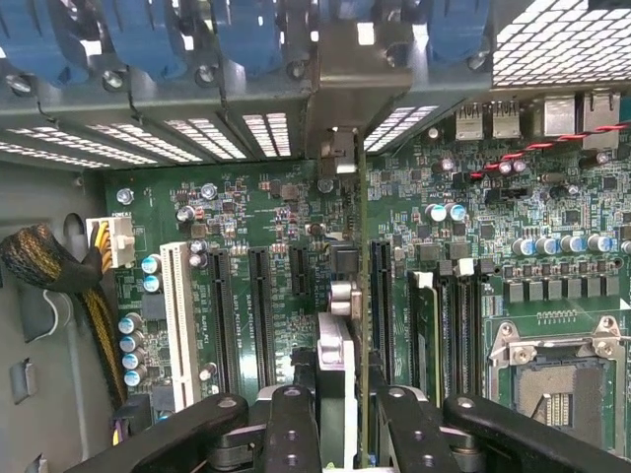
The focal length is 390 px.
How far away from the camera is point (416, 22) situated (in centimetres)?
8.3

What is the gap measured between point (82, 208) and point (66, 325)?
2.17 inches

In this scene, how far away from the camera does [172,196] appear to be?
19.5cm

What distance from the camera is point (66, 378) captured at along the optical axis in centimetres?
16.6

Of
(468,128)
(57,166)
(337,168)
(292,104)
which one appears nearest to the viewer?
(292,104)

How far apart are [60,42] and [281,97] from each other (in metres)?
0.044

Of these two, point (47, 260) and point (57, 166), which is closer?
point (47, 260)

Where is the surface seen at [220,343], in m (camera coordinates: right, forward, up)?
(-0.049, 0.200, -0.053)

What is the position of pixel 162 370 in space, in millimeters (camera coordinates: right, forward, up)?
(-80, 202, -67)

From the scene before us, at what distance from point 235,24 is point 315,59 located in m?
0.020

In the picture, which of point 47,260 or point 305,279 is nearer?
point 47,260

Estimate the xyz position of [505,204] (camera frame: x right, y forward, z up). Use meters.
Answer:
(0.100, 0.202, 0.019)

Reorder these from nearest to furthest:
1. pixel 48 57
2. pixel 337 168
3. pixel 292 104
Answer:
pixel 48 57 → pixel 292 104 → pixel 337 168

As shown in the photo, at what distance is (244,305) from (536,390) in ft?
0.539

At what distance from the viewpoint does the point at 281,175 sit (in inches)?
7.73

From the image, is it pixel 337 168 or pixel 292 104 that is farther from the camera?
pixel 337 168

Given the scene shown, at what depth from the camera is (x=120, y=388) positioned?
0.198 metres

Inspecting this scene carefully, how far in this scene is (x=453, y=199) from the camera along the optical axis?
201 millimetres

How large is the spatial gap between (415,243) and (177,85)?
14.7 centimetres

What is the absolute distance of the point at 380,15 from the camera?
8.3 centimetres

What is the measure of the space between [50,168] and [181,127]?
0.294ft

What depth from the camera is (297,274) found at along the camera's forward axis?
19.5 centimetres

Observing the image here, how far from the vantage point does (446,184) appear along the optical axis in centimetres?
20.0
